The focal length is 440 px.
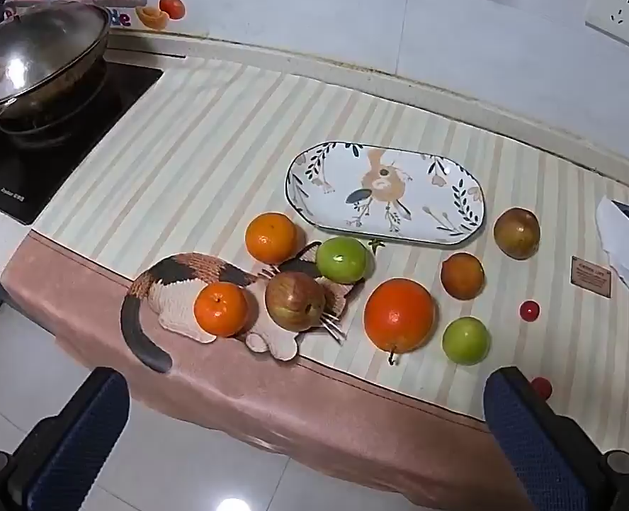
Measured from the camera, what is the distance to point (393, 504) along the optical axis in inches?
41.54

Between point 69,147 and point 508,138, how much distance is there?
2.497ft

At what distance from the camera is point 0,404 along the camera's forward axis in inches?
44.50

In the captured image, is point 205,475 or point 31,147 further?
point 205,475

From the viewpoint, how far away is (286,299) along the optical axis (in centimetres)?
45.6

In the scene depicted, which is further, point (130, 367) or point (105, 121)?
point (105, 121)

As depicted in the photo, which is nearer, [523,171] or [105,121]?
[523,171]

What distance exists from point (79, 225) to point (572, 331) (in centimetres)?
70.6

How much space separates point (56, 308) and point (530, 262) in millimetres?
647

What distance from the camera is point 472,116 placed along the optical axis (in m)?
0.678

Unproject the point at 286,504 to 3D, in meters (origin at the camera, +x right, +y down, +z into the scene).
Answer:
(-0.073, 0.684, 1.049)

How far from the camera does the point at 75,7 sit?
61.2 cm

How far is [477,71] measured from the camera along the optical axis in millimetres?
615

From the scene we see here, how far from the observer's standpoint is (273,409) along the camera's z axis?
0.450 meters

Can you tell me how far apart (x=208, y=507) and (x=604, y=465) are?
3.986ft

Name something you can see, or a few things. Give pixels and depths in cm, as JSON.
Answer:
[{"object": "oval patterned plate", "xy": [387, 195], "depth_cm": 59.6}, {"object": "red apple", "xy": [296, 301], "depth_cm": 45.7}, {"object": "striped counter mat", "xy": [195, 145], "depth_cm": 65.3}, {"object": "white paper", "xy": [625, 244], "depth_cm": 53.4}, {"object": "brown fruit", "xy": [516, 234], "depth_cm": 52.0}, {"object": "dark orange fruit", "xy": [462, 274], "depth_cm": 48.8}]

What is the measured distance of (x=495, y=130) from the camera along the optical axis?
68.1 centimetres

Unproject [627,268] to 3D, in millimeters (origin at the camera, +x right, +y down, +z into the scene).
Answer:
(467, 24, 526)
